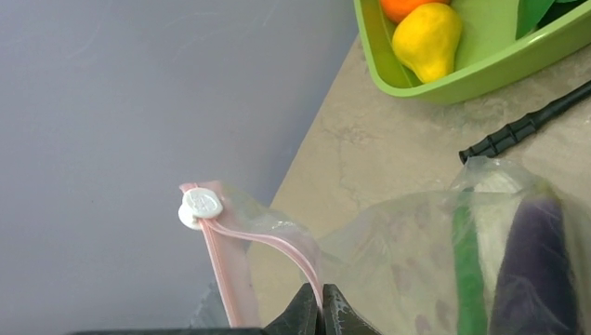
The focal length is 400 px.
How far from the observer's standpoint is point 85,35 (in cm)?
44.9

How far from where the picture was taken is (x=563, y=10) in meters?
0.317

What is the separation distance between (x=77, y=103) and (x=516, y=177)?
46.3 centimetres

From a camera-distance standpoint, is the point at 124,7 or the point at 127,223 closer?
the point at 124,7

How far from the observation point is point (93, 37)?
0.454 meters

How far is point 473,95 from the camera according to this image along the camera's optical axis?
401 millimetres

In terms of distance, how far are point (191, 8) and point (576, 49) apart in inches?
16.06

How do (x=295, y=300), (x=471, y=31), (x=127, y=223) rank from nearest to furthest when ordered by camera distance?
1. (x=295, y=300)
2. (x=471, y=31)
3. (x=127, y=223)

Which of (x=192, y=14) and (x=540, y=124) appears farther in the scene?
(x=192, y=14)

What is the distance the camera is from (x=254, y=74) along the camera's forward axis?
1.842 ft

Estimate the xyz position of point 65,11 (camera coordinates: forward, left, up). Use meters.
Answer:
(0.433, 0.232, 0.157)

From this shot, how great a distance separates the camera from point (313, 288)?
0.129m

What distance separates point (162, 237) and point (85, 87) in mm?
222

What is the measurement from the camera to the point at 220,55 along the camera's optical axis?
1.738 ft

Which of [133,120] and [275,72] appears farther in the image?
[275,72]

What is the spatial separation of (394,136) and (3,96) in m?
0.418

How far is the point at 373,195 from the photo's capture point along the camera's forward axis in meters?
0.477

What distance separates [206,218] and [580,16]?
1.019 feet

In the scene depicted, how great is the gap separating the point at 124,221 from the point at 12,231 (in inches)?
4.61

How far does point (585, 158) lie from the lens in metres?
0.323

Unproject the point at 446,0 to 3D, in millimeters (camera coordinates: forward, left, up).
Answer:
(452, -171, 188)

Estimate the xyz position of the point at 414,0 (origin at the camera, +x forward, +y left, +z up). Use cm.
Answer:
(45.1, -13.4, 18.7)

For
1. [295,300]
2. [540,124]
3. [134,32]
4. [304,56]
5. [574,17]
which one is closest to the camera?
[295,300]
